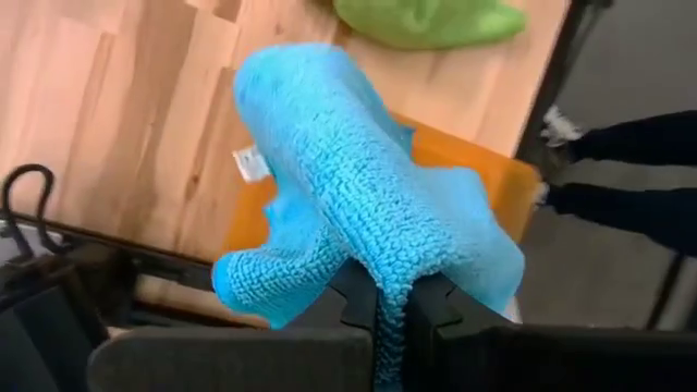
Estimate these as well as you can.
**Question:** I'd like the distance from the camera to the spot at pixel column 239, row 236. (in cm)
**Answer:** 33 centimetres

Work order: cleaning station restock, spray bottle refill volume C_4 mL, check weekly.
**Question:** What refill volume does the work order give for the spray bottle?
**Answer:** C_4 mL

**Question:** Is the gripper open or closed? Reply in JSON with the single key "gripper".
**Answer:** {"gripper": "closed"}

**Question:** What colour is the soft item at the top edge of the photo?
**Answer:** Bright green

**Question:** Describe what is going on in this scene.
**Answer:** A gripper is holding a textured blue cloth above a wooden tabletop, with a flat orange item beneath it. A green item lies near the top of the view. A person's legs in dark clothing can be seen beside the table on the right.

